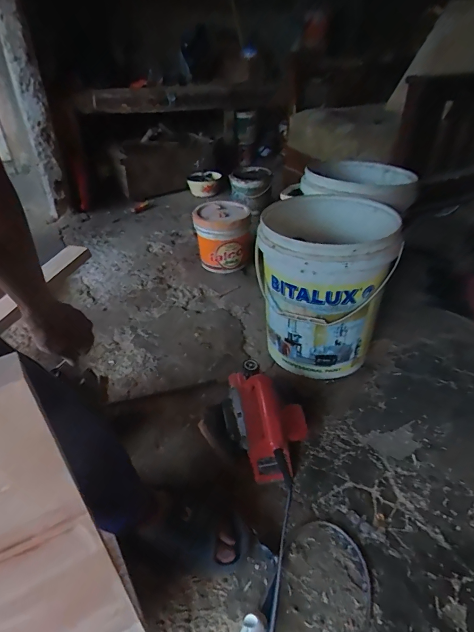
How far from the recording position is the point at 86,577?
309 mm

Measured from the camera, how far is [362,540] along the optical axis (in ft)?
2.169

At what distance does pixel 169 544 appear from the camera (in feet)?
1.973

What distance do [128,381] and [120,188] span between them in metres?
1.192

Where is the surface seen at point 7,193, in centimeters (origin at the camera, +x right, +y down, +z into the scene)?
(-24.5, -13.1, 41.4)

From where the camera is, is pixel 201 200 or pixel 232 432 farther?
pixel 201 200

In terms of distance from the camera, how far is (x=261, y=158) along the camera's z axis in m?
2.328

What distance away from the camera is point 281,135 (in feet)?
6.781

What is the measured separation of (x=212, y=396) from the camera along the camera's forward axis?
0.908 meters

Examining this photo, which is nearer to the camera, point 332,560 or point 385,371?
point 332,560

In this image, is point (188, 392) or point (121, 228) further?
point (121, 228)

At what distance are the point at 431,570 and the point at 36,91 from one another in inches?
73.03

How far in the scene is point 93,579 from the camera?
31.7 centimetres

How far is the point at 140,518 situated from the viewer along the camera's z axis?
1.996 ft

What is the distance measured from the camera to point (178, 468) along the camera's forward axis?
0.785 meters

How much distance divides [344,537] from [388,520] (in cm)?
9.0

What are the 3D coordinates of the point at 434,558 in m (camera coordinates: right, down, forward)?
(0.324, 0.398, 0.635)

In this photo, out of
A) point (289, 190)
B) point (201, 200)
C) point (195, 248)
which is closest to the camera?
point (289, 190)

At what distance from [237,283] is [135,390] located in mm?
506

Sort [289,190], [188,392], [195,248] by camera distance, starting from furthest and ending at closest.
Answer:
[195,248] → [289,190] → [188,392]

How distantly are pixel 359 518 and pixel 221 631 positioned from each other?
0.290 meters

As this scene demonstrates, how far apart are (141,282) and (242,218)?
412 millimetres

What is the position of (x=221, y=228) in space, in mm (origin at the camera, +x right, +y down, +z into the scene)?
(-49, -282, 1253)
